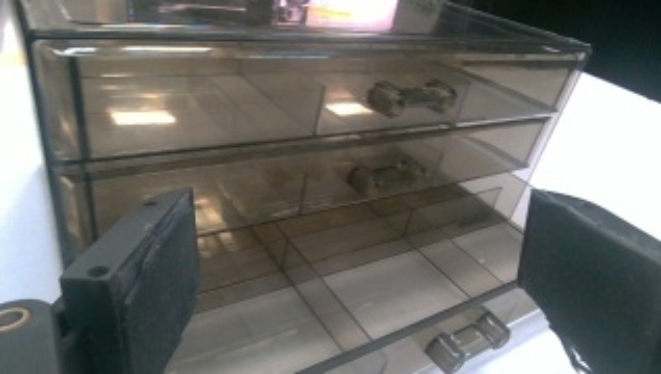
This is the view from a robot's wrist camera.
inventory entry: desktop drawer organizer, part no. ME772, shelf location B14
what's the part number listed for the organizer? the part number listed is ME772.
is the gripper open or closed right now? it's open, with a wide gap between the two black fingers.
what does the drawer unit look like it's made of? it seems to be made of clear, smoky-tinted plastic, maybe acrylic.
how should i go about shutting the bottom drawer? push it in gently and evenly from the front so it doesn't jam or crack.
Looking at this photo, what's the depth of the small handle near column 412, row 96? Measure in centimeters. Just the number. 16.7
